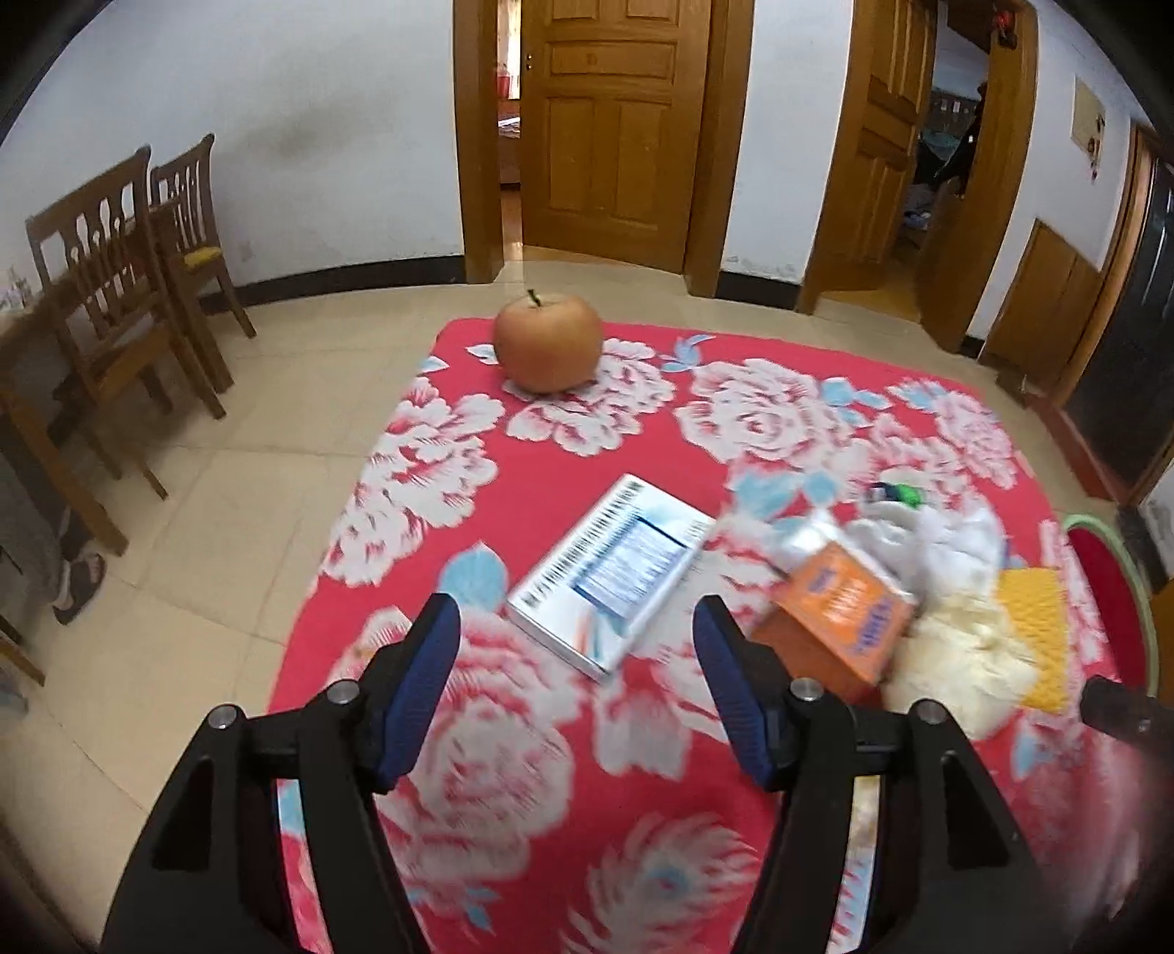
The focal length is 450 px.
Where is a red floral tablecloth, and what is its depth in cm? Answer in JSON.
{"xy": [558, 778], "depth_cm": 14.2}
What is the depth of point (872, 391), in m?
0.32
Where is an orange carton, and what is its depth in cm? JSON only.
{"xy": [844, 618], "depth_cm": 14.0}
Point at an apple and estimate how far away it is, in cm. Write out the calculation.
Location: (547, 342)
Edges: (492, 338), (602, 351)
Span in pixels = √((602 − 492)² + (351 − 338)²) = 111 px
True span ≈ 6.9 cm
Depth = focal length × true span ÷ span in pixels = 450 × 6.9 ÷ 111 = 28.0 cm
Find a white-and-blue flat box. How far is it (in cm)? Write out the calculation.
Location: (613, 571)
Edges: (565, 536), (660, 607)
Span in pixels = √((660 − 565)² + (607 − 536)²) = 119 px
True span ≈ 5.0 cm
Depth = focal length × true span ÷ span in pixels = 450 × 5.0 ÷ 119 = 18.9 cm
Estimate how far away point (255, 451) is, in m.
1.04
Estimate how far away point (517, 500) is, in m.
0.23
